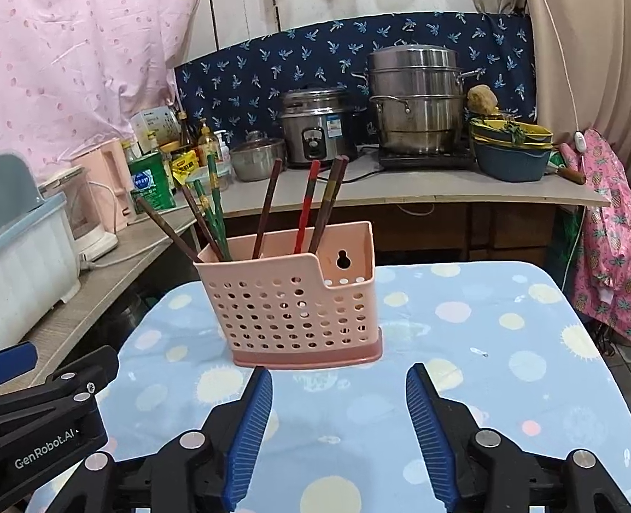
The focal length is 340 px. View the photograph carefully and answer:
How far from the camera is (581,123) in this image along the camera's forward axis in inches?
34.50

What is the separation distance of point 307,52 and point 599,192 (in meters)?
1.108

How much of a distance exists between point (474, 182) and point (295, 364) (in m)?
0.679

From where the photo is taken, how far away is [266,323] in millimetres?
359

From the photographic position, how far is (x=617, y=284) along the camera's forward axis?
670 millimetres

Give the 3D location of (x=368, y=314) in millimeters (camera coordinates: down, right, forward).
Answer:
(59, 55, 345)

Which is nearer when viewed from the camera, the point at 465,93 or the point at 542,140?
the point at 542,140

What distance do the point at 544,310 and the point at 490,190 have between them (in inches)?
17.36

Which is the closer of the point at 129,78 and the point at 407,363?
the point at 407,363

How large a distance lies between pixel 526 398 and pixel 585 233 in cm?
77.2

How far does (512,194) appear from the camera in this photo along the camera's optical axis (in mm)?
703

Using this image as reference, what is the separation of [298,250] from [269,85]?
110.5 cm

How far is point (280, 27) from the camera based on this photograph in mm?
1177

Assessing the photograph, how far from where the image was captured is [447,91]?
2.673ft

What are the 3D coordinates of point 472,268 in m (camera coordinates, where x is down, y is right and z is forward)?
(0.015, 0.249, 0.500)

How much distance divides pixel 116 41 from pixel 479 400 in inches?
55.99

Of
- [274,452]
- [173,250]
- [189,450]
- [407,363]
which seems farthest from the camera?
[173,250]

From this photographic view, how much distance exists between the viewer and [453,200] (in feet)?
2.383

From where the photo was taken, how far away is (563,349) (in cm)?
31.1

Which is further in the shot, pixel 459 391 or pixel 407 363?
pixel 407 363

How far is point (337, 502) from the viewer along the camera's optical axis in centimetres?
22.6

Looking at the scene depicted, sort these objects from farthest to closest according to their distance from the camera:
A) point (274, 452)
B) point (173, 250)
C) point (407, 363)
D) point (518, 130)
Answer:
point (173, 250) > point (518, 130) > point (407, 363) > point (274, 452)

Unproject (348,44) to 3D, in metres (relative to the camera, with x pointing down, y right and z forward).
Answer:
(-0.795, 0.107, 1.080)
